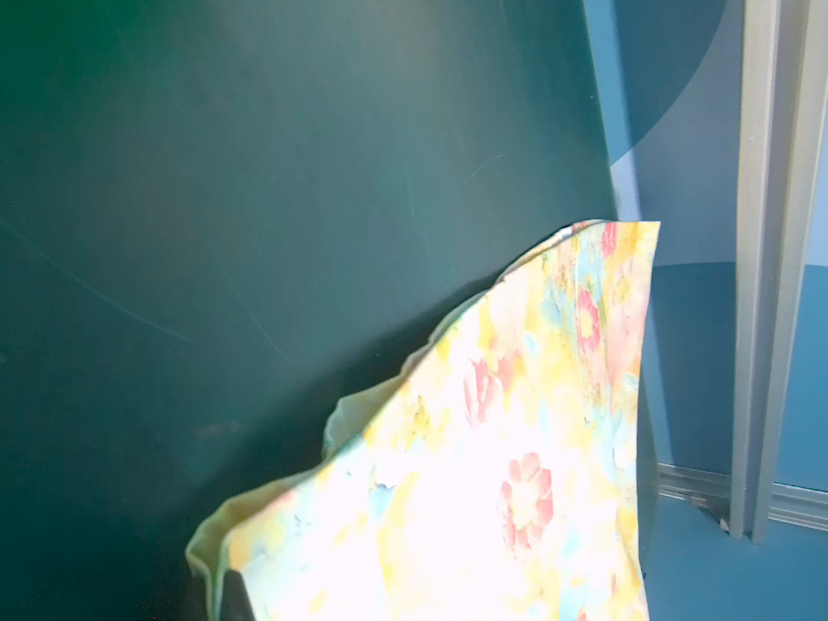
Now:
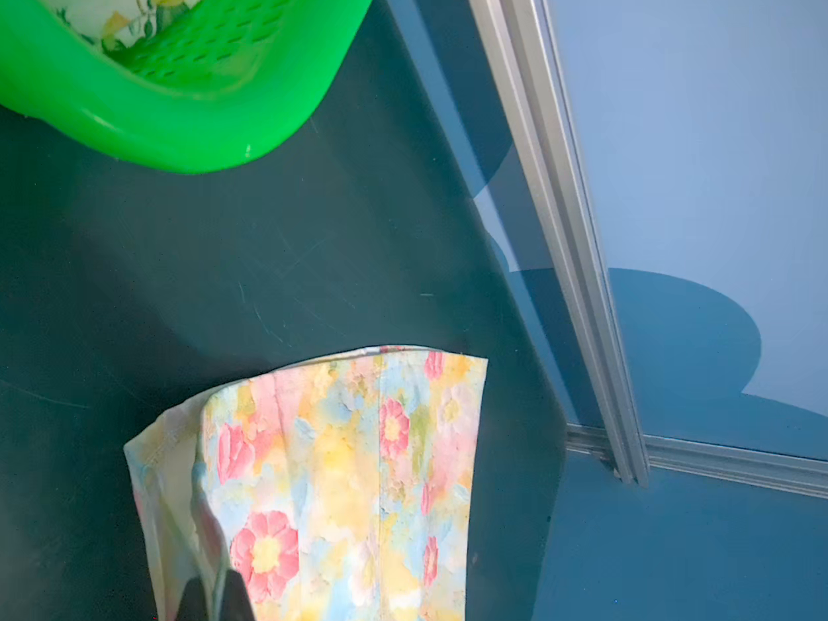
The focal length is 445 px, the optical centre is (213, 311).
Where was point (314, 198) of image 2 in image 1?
[500, 88]
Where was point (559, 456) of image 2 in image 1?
[652, 499]
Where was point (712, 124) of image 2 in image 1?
out of view
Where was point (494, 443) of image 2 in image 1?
hidden
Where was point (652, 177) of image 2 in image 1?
out of view
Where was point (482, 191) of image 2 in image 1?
[631, 154]
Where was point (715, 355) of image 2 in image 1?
out of view
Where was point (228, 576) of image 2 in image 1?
on the gripper
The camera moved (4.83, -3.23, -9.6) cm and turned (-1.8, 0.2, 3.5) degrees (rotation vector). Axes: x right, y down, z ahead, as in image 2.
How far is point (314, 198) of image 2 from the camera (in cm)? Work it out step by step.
In image 1: (500, 88)
Lens distortion: small, but non-square pixels can throw off triangulation
Estimated depth ~ 27.3 cm
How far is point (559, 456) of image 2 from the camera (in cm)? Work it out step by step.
In image 1: (652, 499)
Lens distortion: small, but non-square pixels can throw off triangulation
Estimated depth ~ 67.1 cm
